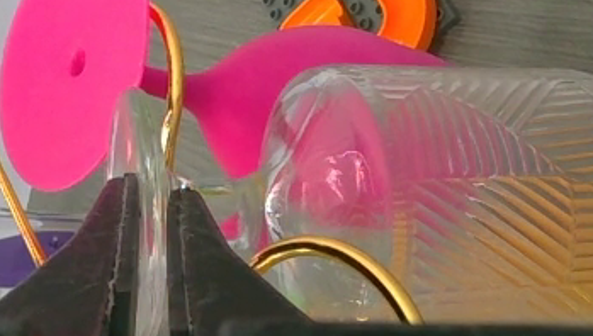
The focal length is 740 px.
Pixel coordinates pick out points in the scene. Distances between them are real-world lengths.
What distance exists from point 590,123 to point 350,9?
0.374 metres

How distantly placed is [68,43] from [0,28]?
71.4 cm

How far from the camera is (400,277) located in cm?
16.3

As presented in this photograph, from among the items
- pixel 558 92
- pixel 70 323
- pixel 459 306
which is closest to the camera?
pixel 70 323

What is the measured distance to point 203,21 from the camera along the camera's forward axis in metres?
0.673

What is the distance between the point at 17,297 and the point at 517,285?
12.0cm

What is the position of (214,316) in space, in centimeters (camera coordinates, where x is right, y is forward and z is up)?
(-0.9, 8.3, -1.7)

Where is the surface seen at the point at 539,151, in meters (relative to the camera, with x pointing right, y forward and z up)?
(0.054, 0.180, 0.004)

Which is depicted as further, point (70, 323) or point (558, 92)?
point (558, 92)

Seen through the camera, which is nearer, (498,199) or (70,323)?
(70,323)

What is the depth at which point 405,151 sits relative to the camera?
167 mm

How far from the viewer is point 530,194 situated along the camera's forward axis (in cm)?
17.5

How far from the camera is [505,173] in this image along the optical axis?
174 mm

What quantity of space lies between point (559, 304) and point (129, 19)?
0.121 m

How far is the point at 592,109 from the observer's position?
0.190 m

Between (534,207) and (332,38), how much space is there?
12.0 cm

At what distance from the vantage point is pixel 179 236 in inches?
4.37

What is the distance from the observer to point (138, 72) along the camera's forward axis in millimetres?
176

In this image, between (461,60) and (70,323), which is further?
(461,60)

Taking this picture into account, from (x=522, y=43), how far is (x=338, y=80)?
335mm

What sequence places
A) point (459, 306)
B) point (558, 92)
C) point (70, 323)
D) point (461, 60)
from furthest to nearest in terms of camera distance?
point (461, 60)
point (558, 92)
point (459, 306)
point (70, 323)

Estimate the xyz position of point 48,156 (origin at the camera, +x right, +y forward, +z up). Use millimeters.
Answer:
(-69, 195, 3)

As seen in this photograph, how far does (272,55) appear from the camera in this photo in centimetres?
25.9
